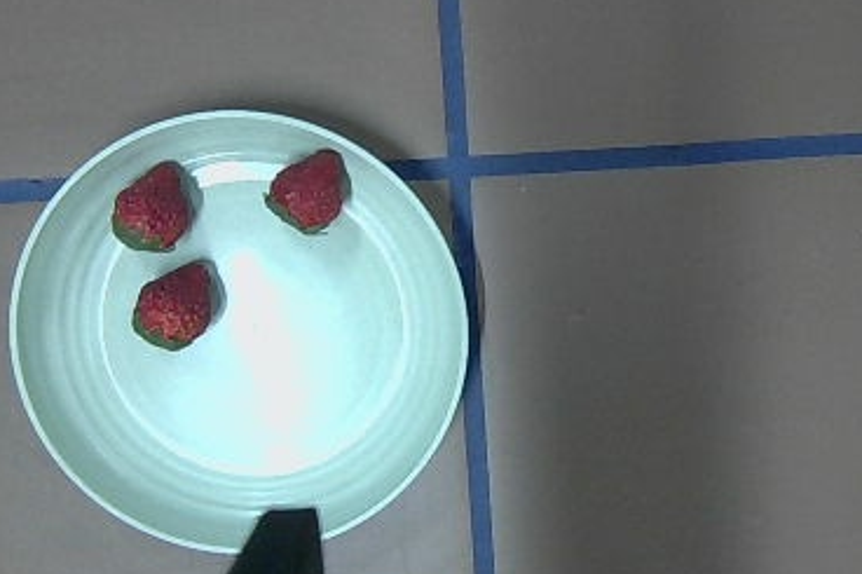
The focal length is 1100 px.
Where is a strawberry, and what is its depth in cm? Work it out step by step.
Location: (310, 190)
Opposite edges: (284, 217), (342, 160)
Span in the image = sqrt((342 - 284)**2 + (217 - 160)**2) = 81 px
Physical span ~ 3.5 cm
Distance = focal length * physical span / span in the image = 1100 * 3.5 / 81 = 47.5 cm
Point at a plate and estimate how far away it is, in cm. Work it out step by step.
Location: (315, 397)
Opposite edges: (15, 365), (462, 292)
Span in the image = sqrt((462 - 15)**2 + (365 - 292)**2) = 453 px
Physical span ~ 19.5 cm
Distance = focal length * physical span / span in the image = 1100 * 19.5 / 453 = 47.4 cm
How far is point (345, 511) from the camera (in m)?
0.494
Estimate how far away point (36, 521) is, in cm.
50.5
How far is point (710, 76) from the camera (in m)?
0.494
